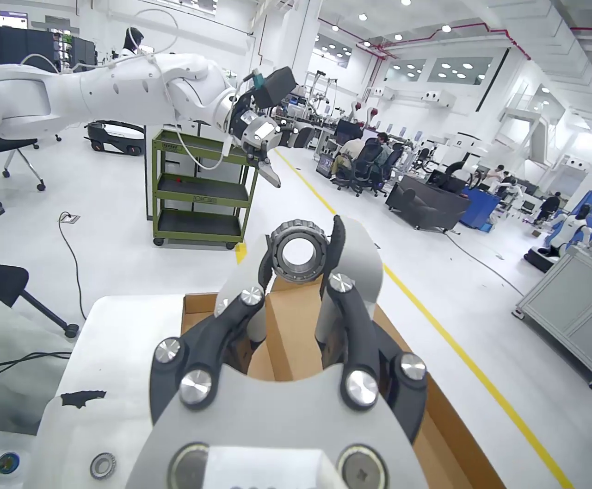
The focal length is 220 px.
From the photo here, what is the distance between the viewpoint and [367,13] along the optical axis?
17.235 feet

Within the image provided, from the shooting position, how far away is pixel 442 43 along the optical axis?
5.25 meters

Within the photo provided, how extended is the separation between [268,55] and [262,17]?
91.2 centimetres

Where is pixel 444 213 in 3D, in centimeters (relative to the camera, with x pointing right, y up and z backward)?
(205.1, 30.7, -286.0)

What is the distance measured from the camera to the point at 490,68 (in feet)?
14.89

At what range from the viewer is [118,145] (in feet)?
8.33

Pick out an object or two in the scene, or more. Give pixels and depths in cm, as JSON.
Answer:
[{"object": "bearing", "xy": [296, 274], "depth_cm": 12.9}]

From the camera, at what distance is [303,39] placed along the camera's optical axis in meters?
4.64

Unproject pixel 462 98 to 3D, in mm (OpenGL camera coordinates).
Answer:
(4209, 3358, -5025)

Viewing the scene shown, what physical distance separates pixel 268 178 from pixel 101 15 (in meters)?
7.33

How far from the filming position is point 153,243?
1557mm

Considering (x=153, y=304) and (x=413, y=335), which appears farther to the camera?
(x=413, y=335)

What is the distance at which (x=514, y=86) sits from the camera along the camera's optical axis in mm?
4303

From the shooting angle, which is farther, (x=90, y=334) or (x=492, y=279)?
(x=492, y=279)

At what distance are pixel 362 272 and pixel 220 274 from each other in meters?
1.50

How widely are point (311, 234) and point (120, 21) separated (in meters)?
7.61

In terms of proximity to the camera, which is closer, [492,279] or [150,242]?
[150,242]

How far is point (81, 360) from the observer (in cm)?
42.8
